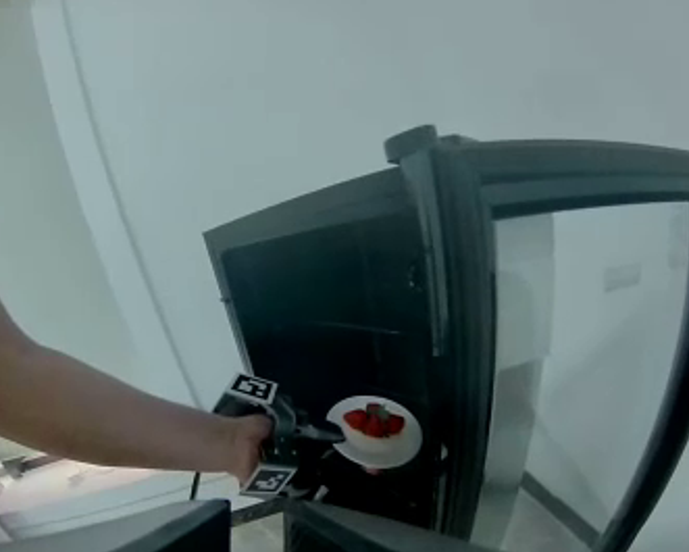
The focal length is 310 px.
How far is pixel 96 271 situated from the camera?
0.87 meters

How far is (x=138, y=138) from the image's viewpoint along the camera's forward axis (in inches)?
28.55

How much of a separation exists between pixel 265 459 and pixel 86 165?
0.89 metres

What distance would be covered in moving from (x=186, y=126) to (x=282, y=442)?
0.83m

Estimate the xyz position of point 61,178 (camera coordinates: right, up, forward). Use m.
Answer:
(-0.904, 0.389, 0.798)

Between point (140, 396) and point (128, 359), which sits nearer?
point (140, 396)

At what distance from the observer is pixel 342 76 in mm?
889

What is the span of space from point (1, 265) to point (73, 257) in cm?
31.9

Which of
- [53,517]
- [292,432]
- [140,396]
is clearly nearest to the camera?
[140,396]

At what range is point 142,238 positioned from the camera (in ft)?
2.48

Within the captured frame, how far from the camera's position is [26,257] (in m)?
0.77

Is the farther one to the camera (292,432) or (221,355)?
(221,355)

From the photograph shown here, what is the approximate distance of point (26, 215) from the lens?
2.493 feet

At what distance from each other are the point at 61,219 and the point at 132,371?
23.91 inches

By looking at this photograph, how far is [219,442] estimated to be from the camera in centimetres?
28.0

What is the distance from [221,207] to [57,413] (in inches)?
28.18

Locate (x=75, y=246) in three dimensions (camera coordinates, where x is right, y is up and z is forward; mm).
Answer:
(-884, 148, 837)

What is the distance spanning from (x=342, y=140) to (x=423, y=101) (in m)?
0.25

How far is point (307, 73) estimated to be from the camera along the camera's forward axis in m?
0.86

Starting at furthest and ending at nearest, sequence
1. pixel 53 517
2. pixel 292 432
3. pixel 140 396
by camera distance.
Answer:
pixel 53 517
pixel 292 432
pixel 140 396

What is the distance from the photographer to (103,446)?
0.21m

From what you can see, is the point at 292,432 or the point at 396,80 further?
the point at 396,80

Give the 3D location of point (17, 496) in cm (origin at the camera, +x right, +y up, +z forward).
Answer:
(-149.4, -96.6, 71.1)
